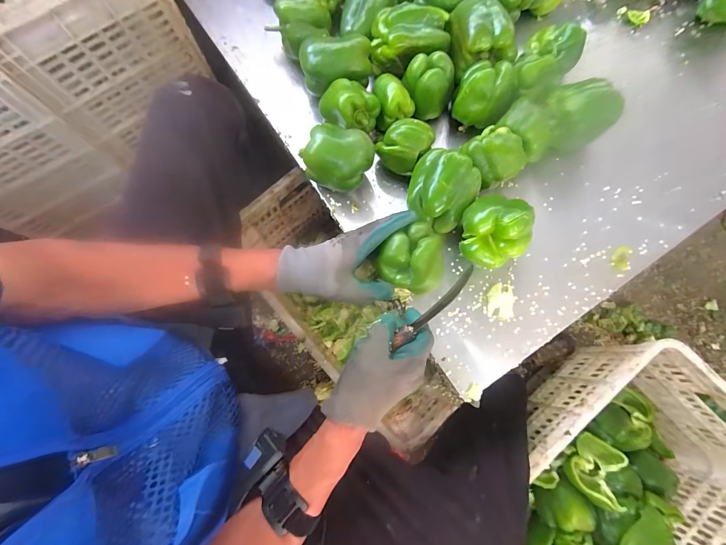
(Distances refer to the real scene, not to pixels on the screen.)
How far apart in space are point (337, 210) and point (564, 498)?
681 mm

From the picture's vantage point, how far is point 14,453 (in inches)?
6.58

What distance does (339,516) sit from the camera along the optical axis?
15.12 inches

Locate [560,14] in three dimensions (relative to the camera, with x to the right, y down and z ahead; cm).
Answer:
(38.7, -50.4, 62.0)

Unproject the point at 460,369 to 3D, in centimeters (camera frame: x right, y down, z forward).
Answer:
(13.9, 13.8, 44.9)

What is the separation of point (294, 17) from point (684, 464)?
1195 millimetres

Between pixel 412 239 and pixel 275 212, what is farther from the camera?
pixel 275 212

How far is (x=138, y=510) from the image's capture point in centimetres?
25.1

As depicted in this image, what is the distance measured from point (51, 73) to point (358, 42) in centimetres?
50.5

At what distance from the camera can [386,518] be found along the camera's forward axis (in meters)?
0.38

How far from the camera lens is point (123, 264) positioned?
33.6 cm

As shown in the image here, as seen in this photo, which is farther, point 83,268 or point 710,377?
point 710,377

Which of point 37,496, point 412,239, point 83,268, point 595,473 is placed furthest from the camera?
point 595,473

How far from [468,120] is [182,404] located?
562mm

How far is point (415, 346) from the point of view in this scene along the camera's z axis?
1.224ft

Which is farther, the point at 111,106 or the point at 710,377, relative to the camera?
the point at 111,106

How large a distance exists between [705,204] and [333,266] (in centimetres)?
60.7

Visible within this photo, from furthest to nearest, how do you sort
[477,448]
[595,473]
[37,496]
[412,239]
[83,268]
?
[595,473] → [477,448] → [412,239] → [83,268] → [37,496]

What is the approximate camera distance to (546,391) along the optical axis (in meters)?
0.70

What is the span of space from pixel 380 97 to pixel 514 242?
0.990ft

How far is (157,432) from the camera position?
30.1cm

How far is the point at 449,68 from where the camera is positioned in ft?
1.64

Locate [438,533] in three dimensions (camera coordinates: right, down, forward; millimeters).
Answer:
(87, 303, 368)
